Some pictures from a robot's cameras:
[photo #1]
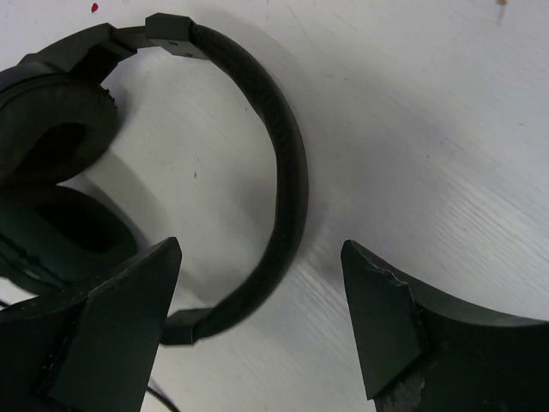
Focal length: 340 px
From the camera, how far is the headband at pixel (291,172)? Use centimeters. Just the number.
15.2
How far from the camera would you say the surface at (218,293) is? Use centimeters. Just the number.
20.7
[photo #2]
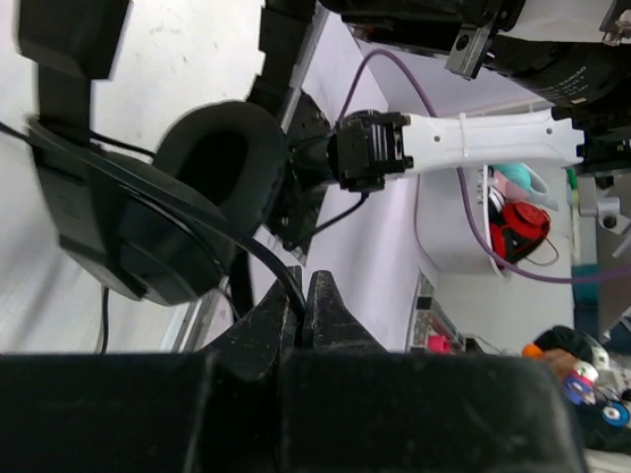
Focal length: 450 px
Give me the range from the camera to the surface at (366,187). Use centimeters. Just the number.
49.5
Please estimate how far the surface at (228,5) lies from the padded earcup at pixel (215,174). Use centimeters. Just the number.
32.1
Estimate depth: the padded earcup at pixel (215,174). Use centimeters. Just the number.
25.4
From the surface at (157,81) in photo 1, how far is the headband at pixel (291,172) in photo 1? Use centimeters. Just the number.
11.1
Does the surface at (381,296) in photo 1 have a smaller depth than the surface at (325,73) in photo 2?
yes
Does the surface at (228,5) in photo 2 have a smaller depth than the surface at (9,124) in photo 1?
no
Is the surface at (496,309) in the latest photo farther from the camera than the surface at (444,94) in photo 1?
yes
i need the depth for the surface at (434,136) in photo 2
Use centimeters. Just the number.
46.0
